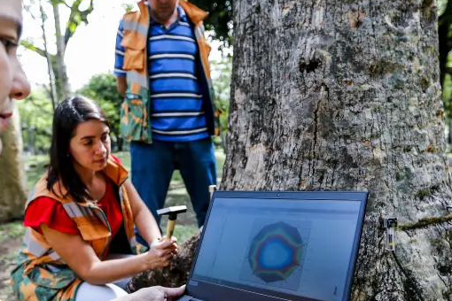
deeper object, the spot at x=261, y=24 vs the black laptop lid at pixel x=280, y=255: spot at x=261, y=24
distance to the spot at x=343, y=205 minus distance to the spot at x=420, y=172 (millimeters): -208
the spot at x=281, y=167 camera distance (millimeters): 1073
